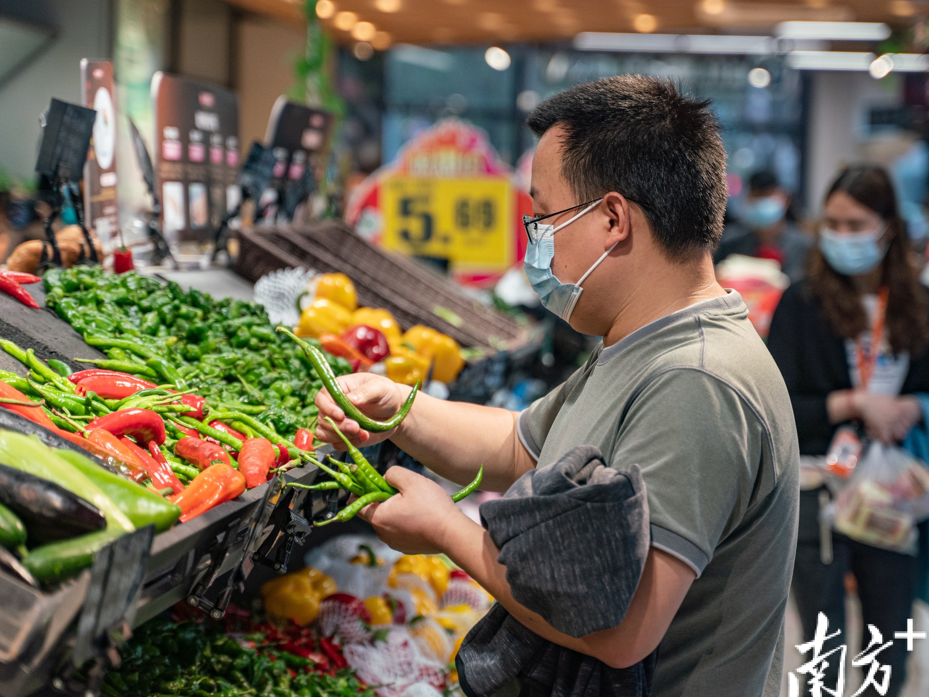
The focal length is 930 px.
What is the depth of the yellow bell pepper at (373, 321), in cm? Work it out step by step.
Edge pixels: (352, 312), (401, 342)
True size ~ 21.6 cm
Apparent size = sqrt((401 - 352)**2 + (342 - 312)**2) = 57 px
Distance = focal length * true size / apparent size = 930 * 21.6 / 57 = 352.4 cm
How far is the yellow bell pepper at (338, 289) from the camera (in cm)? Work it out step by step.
Edge pixels: (314, 280), (356, 295)
True size ~ 17.3 cm
Apparent size = sqrt((356 - 314)**2 + (295 - 280)**2) = 45 px
Distance = focal length * true size / apparent size = 930 * 17.3 / 45 = 357.5 cm
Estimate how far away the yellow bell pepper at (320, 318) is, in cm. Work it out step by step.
Edge pixels: (300, 318), (351, 318)
True size ~ 18.2 cm
Apparent size = 351 - 300 = 51 px
Distance = focal length * true size / apparent size = 930 * 18.2 / 51 = 331.9 cm
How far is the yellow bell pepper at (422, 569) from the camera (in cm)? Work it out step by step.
Edge pixels: (393, 566), (449, 579)
True size ~ 21.2 cm
Apparent size = sqrt((449 - 393)**2 + (579 - 566)**2) = 57 px
Distance = focal length * true size / apparent size = 930 * 21.2 / 57 = 345.9 cm
